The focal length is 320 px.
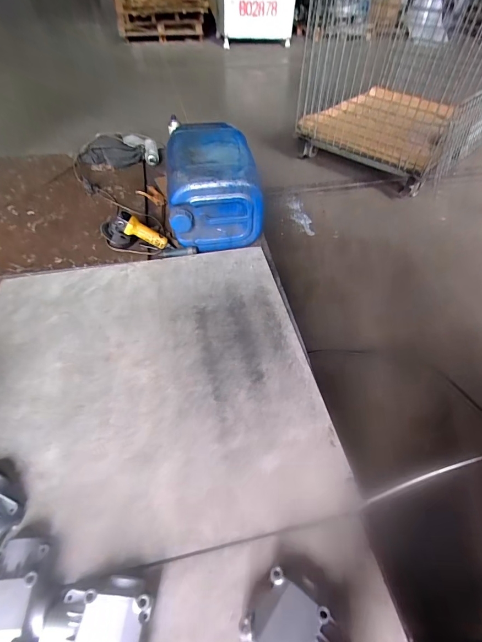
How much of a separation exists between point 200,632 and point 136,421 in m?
0.370

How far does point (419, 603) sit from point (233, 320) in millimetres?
1067

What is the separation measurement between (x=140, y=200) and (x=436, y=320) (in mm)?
1483

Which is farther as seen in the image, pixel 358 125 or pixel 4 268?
pixel 358 125

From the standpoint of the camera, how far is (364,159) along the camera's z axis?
2261 mm

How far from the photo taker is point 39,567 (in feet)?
1.676

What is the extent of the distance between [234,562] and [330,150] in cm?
259.1

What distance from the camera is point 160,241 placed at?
41.67 inches

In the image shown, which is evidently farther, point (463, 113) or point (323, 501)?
point (463, 113)

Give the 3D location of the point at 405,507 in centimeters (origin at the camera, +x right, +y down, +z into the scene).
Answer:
(51.4, 58.4, 97.6)

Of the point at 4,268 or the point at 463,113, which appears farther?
the point at 463,113

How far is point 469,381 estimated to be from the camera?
1.530 metres

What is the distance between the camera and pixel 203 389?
2.408 ft

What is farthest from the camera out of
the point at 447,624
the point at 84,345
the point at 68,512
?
the point at 447,624

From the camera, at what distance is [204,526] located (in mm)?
562

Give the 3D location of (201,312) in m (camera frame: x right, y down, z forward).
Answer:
(-0.106, -0.021, 0.882)

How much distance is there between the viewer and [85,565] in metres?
0.519

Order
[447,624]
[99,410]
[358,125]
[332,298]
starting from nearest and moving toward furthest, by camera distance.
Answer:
[99,410] → [447,624] → [332,298] → [358,125]

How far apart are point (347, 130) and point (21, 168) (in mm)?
2000

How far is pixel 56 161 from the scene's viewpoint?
1.398 meters

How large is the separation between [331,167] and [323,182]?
155 mm

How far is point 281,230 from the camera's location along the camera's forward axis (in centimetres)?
195.4

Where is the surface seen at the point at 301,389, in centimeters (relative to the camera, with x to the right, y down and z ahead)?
(13.7, 15.7, 73.0)
